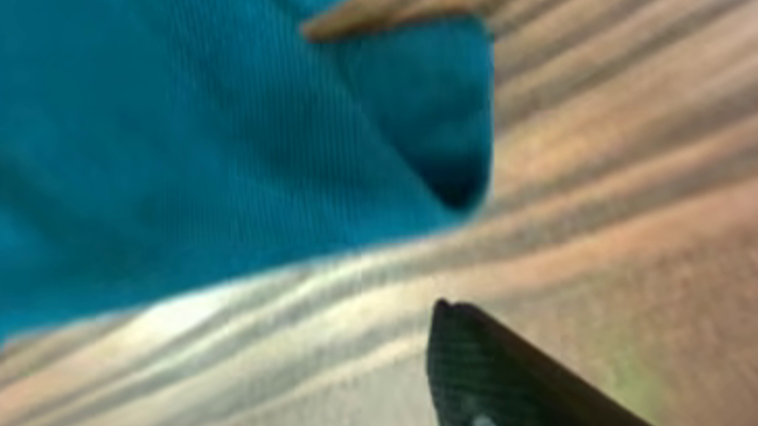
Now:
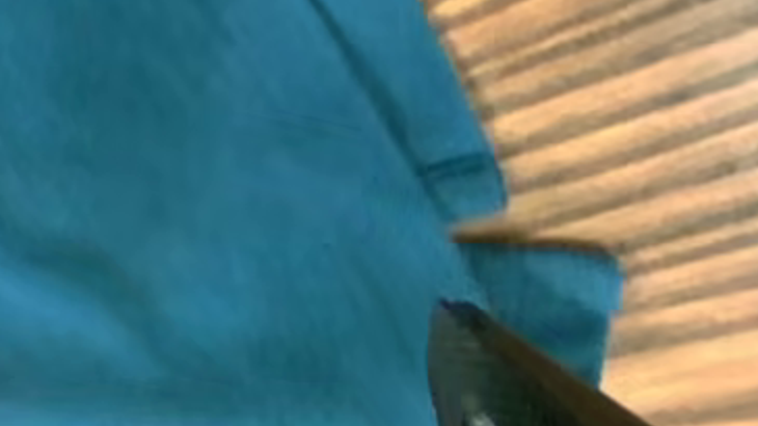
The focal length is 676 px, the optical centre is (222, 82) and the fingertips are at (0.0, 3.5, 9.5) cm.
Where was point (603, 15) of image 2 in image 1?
out of view
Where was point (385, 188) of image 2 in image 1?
out of view
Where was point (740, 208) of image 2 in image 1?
out of view
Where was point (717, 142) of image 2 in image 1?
out of view
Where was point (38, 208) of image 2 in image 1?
out of view
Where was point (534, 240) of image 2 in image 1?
[395, 21]
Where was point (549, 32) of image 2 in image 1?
out of view
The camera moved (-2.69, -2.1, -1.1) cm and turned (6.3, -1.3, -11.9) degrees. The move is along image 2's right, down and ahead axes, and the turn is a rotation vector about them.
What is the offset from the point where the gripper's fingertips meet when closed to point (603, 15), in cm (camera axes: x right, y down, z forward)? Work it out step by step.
Match in image 1: out of view, so can't triangulate
Estimated depth ≈ 11.3 cm
Right of the camera = (x − centre x) × depth ÷ focal length = (603 − 222) × 11.3 ÷ 676 = 6.4 cm
Down from the camera = (y − centre y) × depth ÷ focal length = (15 − 82) × 11.3 ÷ 676 = -1.1 cm
From the fingertips = (right, down, depth) − fingertips = (6.4, -1.1, 11.3) − (0.0, 3.5, 9.5) = (6.4, -4.6, 1.8) cm
Between the fingers? no
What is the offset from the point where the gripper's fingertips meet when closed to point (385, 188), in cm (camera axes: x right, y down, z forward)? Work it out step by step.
Match in image 1: out of view, so can't triangulate
Estimated depth ≈ 13.3 cm
Right of the camera = (x − centre x) × depth ÷ focal length = (385 − 222) × 13.3 ÷ 676 = 3.2 cm
Down from the camera = (y − centre y) × depth ÷ focal length = (188 − 82) × 13.3 ÷ 676 = 2.1 cm
From the fingertips = (right, down, depth) − fingertips = (3.2, 2.1, 13.3) − (0.0, 3.5, 9.5) = (3.2, -1.4, 3.8) cm
Between the fingers? no
